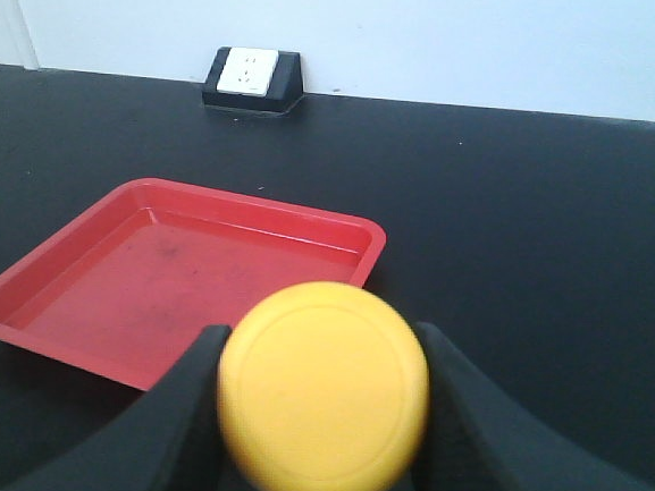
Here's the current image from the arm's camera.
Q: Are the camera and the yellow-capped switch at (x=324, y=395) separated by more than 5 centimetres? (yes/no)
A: yes
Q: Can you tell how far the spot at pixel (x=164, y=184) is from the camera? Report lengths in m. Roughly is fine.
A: Depth: 0.66 metres.
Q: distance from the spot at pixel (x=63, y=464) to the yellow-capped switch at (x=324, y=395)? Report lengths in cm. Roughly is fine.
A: 4 centimetres
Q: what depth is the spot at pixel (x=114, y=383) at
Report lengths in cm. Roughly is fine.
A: Looks like 47 centimetres.
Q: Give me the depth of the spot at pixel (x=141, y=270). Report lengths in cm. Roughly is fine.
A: Depth: 58 centimetres.
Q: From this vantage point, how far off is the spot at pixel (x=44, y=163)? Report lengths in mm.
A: Maybe 788 millimetres.
